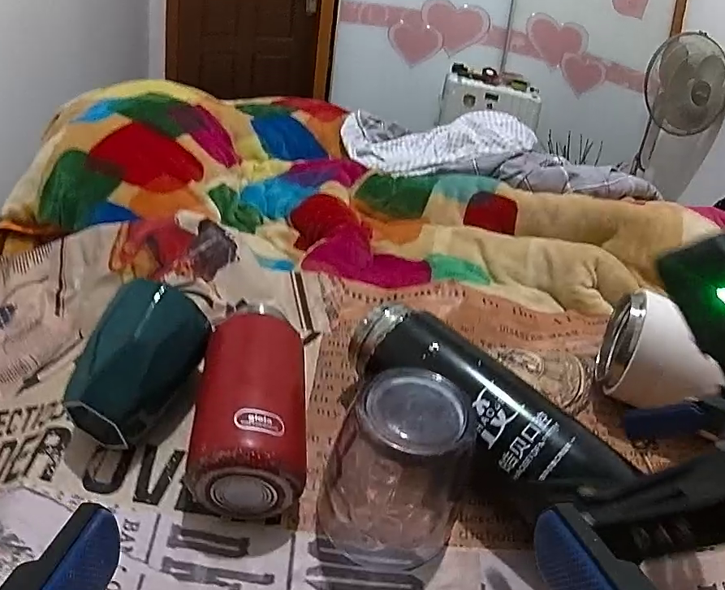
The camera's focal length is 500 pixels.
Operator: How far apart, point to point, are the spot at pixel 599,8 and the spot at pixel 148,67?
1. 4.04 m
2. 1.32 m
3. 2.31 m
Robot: 3.
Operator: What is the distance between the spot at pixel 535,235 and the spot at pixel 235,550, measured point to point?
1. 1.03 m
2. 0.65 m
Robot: 2.
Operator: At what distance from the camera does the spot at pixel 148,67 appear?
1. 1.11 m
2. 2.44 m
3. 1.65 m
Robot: 2.
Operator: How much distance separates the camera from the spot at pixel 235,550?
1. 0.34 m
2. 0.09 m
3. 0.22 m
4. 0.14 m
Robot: 3.
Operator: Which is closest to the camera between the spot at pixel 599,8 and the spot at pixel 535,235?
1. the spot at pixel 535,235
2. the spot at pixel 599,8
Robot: 1.
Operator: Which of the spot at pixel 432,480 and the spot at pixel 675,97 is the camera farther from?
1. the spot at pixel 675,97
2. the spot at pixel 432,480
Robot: 1.
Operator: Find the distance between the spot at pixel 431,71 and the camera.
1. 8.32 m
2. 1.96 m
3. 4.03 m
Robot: 2.
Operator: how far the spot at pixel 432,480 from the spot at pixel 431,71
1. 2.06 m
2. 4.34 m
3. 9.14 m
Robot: 1.
